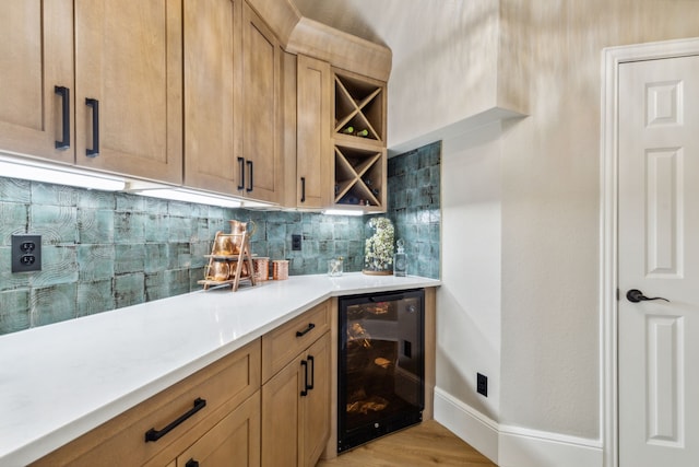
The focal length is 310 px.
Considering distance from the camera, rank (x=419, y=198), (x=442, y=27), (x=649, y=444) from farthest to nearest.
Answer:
(x=419, y=198) > (x=442, y=27) > (x=649, y=444)

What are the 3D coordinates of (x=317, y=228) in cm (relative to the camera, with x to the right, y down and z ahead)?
(-26, -4, 249)

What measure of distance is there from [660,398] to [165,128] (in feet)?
8.16

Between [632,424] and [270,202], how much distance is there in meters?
2.21

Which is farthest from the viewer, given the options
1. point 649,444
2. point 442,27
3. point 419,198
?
point 419,198

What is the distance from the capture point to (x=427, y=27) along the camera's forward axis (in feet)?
6.63

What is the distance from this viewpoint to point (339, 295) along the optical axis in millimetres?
1795

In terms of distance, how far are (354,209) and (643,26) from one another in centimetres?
183

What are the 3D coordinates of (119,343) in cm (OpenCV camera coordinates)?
(-64, 31, 85)

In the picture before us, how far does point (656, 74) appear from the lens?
1.51m

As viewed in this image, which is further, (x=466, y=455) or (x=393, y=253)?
(x=393, y=253)

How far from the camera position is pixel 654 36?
1.51m

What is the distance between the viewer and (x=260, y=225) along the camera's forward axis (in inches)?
87.7

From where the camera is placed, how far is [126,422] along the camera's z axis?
59cm

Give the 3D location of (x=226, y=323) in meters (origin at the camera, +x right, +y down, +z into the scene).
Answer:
(-0.42, 0.31, 1.05)

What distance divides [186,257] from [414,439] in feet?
5.80

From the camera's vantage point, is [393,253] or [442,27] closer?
[442,27]

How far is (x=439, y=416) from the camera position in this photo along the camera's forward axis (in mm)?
2127

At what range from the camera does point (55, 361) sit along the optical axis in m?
0.73

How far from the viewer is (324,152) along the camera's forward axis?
2.14 meters

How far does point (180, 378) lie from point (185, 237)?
3.50 ft

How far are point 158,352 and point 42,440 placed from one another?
34 cm
